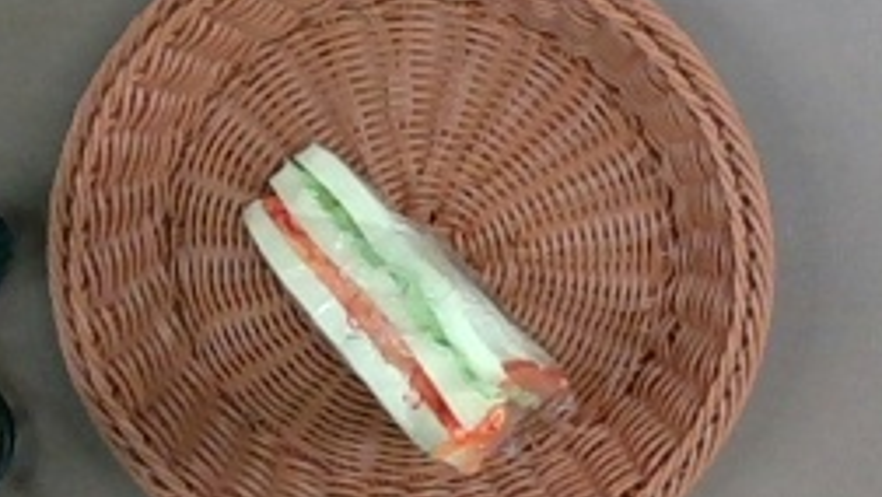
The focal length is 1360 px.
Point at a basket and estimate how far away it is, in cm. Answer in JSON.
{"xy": [159, 103], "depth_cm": 54.7}
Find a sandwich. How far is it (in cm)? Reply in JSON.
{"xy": [407, 309], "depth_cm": 50.9}
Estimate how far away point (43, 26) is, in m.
0.572
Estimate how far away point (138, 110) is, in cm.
54.0
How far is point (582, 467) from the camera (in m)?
0.598
